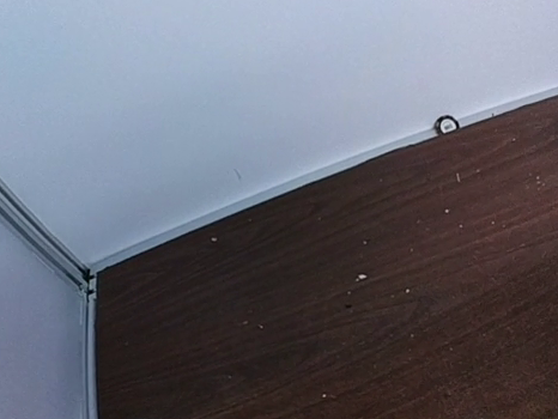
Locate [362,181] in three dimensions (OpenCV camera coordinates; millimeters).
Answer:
(114, -39, 542)

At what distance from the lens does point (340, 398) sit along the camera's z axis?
358mm

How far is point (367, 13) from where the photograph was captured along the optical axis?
45.4cm

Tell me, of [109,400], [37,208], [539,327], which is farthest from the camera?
[37,208]

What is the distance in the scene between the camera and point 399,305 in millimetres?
406

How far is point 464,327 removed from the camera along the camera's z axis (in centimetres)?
36.7

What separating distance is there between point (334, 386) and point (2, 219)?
482mm

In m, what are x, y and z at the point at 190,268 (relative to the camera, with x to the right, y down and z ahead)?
(-0.118, 0.078, 0.527)

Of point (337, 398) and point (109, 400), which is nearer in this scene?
point (337, 398)

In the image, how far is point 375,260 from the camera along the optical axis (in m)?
0.454

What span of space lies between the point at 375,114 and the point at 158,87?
0.300 meters

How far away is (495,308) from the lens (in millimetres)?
368

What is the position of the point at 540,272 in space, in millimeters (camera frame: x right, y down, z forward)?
(289, 66, 376)

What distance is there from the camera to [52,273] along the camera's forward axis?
0.546m

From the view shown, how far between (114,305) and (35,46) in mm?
355

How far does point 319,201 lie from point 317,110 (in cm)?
12.4

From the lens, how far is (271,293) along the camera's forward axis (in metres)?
0.464

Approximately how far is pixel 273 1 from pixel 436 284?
14.45 inches

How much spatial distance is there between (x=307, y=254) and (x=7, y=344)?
390mm

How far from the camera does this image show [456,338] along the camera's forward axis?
0.362 m

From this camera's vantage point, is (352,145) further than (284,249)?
Yes

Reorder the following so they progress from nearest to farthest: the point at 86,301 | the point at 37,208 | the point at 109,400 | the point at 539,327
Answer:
the point at 539,327
the point at 109,400
the point at 37,208
the point at 86,301

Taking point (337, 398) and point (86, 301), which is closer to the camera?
point (337, 398)
